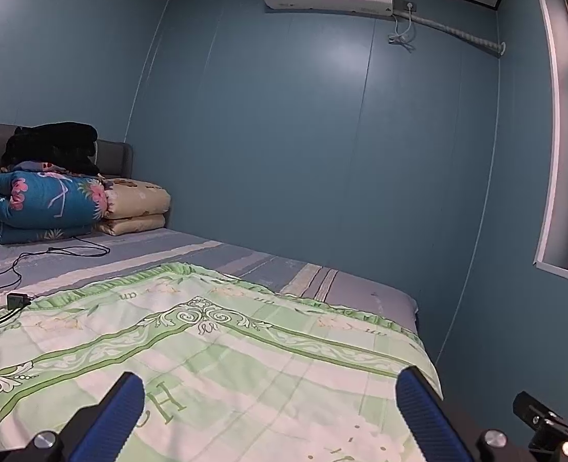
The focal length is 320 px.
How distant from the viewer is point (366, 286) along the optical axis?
1.670m

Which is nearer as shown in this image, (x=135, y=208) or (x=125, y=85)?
(x=135, y=208)

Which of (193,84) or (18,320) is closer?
(18,320)

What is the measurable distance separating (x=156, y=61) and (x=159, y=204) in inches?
54.37

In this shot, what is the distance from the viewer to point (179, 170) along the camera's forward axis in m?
2.262

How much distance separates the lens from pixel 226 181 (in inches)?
84.43

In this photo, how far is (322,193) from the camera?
1.946 m

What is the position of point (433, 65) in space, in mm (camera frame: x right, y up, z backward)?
(967, 1121, -1694)

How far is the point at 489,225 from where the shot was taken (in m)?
1.490

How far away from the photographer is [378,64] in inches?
71.10

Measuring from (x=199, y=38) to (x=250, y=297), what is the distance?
227.3 centimetres

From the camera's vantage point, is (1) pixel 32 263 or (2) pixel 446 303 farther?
(2) pixel 446 303

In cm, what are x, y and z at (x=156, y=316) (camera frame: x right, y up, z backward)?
(-31.3, -20.4, -71.0)

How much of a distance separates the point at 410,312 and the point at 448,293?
52.2cm

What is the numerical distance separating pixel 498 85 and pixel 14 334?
8.310 feet

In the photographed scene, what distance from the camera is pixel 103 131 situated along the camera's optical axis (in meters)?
2.188

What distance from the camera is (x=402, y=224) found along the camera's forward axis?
1.801 meters

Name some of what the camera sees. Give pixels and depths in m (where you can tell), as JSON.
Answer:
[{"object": "bed", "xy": [177, 347], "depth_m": 0.599}, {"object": "black cable", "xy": [15, 303]}, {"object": "blue flowered quilt", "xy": [46, 208], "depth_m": 1.173}]
